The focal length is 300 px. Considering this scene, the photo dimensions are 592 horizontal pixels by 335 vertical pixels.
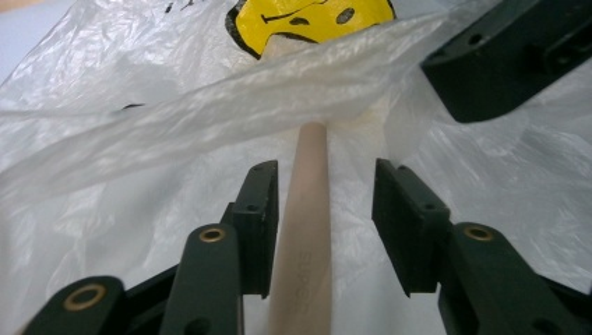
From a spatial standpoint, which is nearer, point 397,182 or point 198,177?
point 397,182

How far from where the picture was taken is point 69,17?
0.235m

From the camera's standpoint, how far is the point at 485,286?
2.16 inches

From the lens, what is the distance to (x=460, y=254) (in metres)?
0.064

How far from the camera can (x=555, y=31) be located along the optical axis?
62mm

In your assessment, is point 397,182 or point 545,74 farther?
point 397,182

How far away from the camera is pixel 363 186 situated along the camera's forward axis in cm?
15.6

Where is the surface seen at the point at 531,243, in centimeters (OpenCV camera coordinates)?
(11.0, 3.5, 14.0)

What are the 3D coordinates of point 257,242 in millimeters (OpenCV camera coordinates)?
(-9, 18, 74)

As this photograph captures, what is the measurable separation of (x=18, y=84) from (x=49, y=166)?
3.40 inches

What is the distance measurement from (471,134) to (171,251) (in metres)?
0.177

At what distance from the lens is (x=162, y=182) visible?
15.2 centimetres

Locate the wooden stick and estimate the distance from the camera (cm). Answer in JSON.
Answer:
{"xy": [307, 231], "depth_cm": 11.6}

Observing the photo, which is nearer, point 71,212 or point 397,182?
point 397,182

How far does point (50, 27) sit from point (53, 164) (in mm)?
152

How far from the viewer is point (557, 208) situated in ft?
0.513

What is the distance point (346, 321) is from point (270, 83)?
14.1 cm

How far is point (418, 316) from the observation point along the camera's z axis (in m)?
0.102
